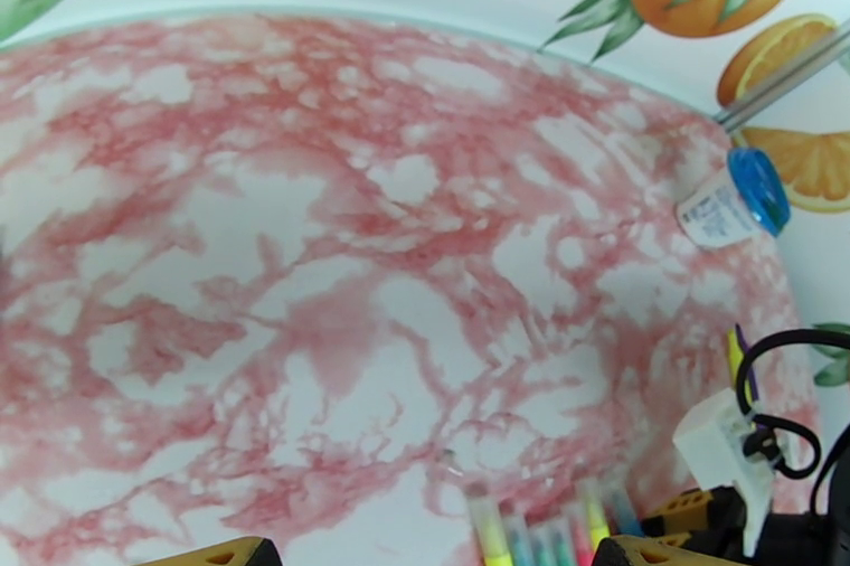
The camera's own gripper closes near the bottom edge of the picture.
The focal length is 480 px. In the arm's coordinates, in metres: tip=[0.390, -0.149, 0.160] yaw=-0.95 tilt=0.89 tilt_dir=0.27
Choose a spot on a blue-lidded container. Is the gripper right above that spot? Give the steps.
Blue-lidded container: pixel (740, 205)
Going straight down, the gripper lands at: (319, 520)
Offset right in the picture ≈ 0.339 m
Offset up in the picture ≈ 0.249 m
Picture right, in the arm's axes = (cos(yaw), sin(yaw)) = (cos(-0.95), sin(-0.95)) = (0.582, -0.813)
Picture up, in the arm's axes = (-sin(yaw), cos(yaw)) = (0.813, 0.582)
Move = offset right × picture right + offset up × picture up = 0.339 × (0.582, -0.813) + 0.249 × (0.813, 0.582) = (0.400, -0.131) m
Target = tip + move = (0.390, -0.149) + (0.400, -0.131) = (0.790, -0.280) m
Distance to move = √(0.400² + (-0.131)²) = 0.421 m
Lined up (within 0.02 m)? 0.421 ≥ 0.02, so no
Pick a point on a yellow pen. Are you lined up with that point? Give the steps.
Yellow pen: pixel (482, 507)
Going straight down, the gripper lands at: (319, 520)
Offset right in the picture ≈ 0.091 m
Offset up in the picture ≈ 0.007 m
Picture right, in the arm's axes = (cos(yaw), sin(yaw)) = (cos(-0.95), sin(-0.95)) = (0.582, -0.813)
Picture up, in the arm's axes = (-sin(yaw), cos(yaw)) = (0.813, 0.582)
Move = offset right × picture right + offset up × picture up = 0.091 × (0.582, -0.813) + 0.007 × (0.813, 0.582) = (0.059, -0.070) m
Target = tip + move = (0.390, -0.149) + (0.059, -0.070) = (0.449, -0.219) m
Distance to move = √(0.059² + (-0.070)²) = 0.092 m
Lined up (within 0.02 m)? 0.092 ≥ 0.02, so no
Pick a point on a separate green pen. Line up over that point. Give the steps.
Separate green pen: pixel (541, 533)
Going straight down, the gripper lands at: (319, 520)
Offset right in the picture ≈ 0.130 m
Offset up in the picture ≈ -0.011 m
Picture right, in the arm's axes = (cos(yaw), sin(yaw)) = (cos(-0.95), sin(-0.95)) = (0.582, -0.813)
Picture up, in the arm's axes = (-sin(yaw), cos(yaw)) = (0.813, 0.582)
Move = offset right × picture right + offset up × picture up = 0.130 × (0.582, -0.813) + (-0.011) × (0.813, 0.582) = (0.067, -0.112) m
Target = tip + move = (0.390, -0.149) + (0.067, -0.112) = (0.457, -0.261) m
Distance to move = √(0.067² + (-0.112)²) = 0.131 m
Already lined up (within 0.02 m)? 0.131 ≥ 0.02, so no
